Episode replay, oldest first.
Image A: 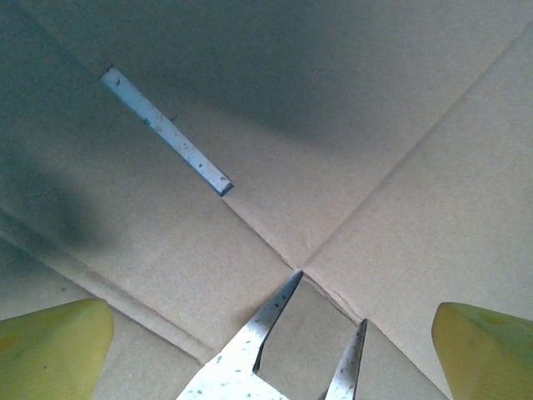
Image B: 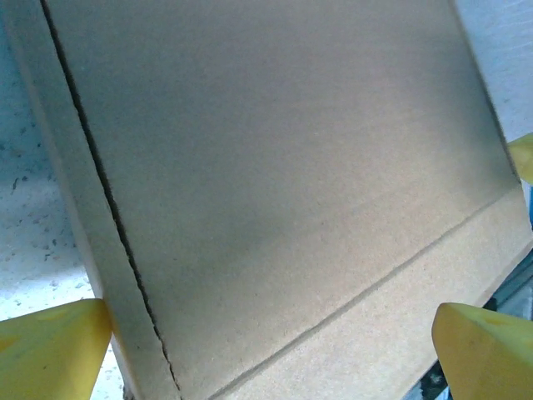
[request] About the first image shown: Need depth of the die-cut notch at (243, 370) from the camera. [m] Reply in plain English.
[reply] The die-cut notch at (243, 370) is at a depth of 0.152 m.
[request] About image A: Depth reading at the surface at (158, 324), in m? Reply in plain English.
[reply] The camera's distance to the surface at (158, 324) comes out to 0.131 m.
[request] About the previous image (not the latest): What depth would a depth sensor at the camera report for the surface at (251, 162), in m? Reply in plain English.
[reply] The estimated depth of the surface at (251, 162) from the camera is 0.129 m.
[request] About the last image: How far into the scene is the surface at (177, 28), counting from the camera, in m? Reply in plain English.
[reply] The surface at (177, 28) is at a depth of 0.143 m.
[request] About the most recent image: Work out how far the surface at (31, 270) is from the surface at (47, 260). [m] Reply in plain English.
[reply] The 3D distance between the surface at (31, 270) and the surface at (47, 260) comes to 0.007 m.
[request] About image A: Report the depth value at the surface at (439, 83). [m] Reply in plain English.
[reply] The surface at (439, 83) sits 0.152 m from the camera.
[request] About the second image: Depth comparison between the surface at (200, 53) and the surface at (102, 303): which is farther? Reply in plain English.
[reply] Between the surface at (200, 53) and the surface at (102, 303), the one lying at greater depth is the surface at (200, 53).
